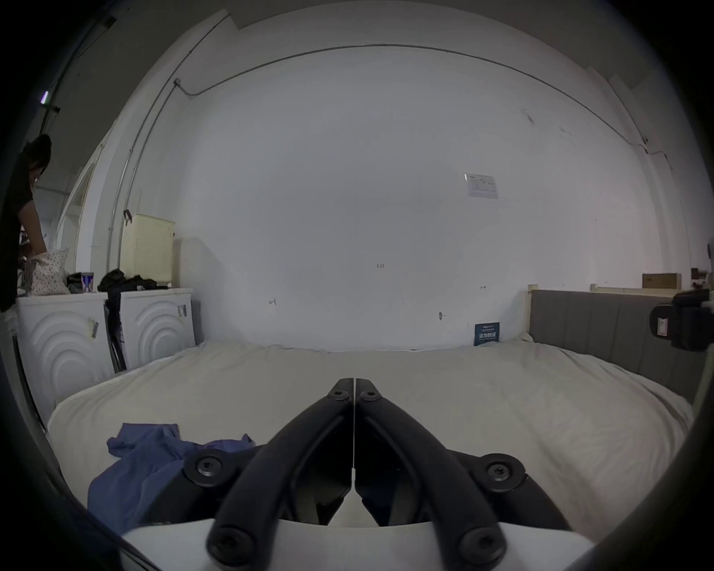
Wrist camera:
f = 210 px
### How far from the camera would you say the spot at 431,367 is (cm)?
81.1

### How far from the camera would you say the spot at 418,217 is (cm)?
113.2

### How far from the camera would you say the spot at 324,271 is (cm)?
118.5

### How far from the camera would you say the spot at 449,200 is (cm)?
111.3

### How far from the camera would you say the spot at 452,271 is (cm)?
112.1

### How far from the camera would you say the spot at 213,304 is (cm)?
126.2

